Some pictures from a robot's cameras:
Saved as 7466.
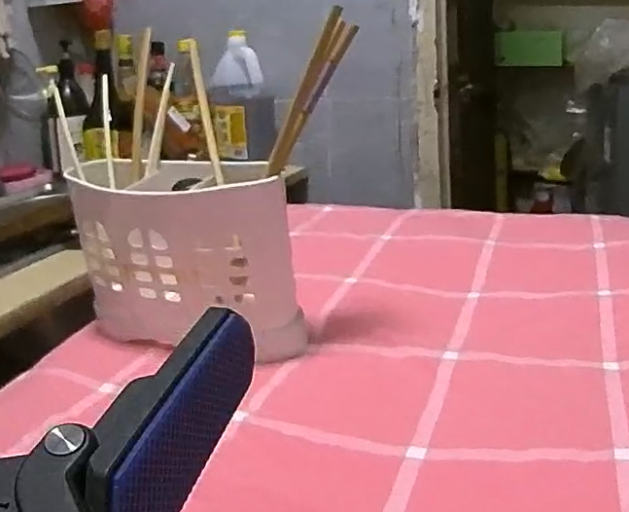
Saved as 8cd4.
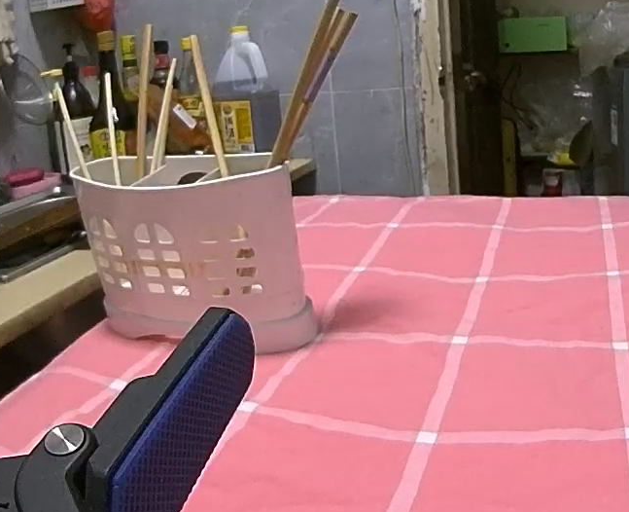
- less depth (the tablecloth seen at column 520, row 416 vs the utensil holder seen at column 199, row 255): the tablecloth
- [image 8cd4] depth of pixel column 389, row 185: 42.3 inches
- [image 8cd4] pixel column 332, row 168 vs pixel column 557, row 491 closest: pixel column 557, row 491
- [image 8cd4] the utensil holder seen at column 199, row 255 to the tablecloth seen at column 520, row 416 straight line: 9.1 inches
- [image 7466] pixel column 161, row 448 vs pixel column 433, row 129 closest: pixel column 161, row 448
